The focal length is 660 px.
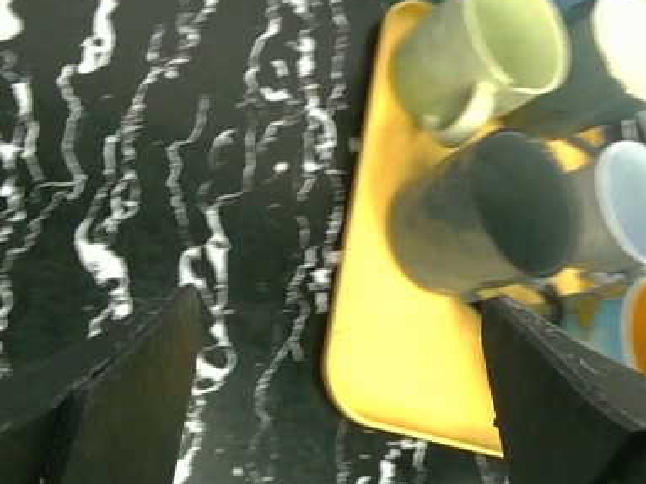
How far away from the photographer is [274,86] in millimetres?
413

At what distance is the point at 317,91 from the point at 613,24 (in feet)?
0.651

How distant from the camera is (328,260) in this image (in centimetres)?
40.3

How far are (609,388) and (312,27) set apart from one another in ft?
1.281

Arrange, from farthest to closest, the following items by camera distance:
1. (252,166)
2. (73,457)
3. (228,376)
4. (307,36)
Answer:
(307,36)
(252,166)
(228,376)
(73,457)

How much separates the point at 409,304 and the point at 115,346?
32.6cm

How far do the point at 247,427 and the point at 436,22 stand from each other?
269mm

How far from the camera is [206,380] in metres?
0.348

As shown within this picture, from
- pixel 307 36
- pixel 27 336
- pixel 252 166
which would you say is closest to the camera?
pixel 27 336

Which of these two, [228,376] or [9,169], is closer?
[9,169]

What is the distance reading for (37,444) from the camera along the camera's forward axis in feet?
0.242

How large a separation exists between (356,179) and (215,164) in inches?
3.61

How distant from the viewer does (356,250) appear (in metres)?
0.409

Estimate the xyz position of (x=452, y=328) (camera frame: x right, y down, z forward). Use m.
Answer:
(0.086, 0.057, 0.433)

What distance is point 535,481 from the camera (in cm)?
10.8

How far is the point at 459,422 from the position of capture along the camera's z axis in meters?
0.418

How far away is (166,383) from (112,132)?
26.0cm

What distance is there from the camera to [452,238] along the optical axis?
0.373 m

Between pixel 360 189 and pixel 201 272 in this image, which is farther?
pixel 360 189

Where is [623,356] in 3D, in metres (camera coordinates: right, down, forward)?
(0.162, 0.062, 0.347)

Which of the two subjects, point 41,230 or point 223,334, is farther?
point 223,334

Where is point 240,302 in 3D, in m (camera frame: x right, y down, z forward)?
(-0.045, 0.033, 0.368)

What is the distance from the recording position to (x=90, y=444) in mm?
88
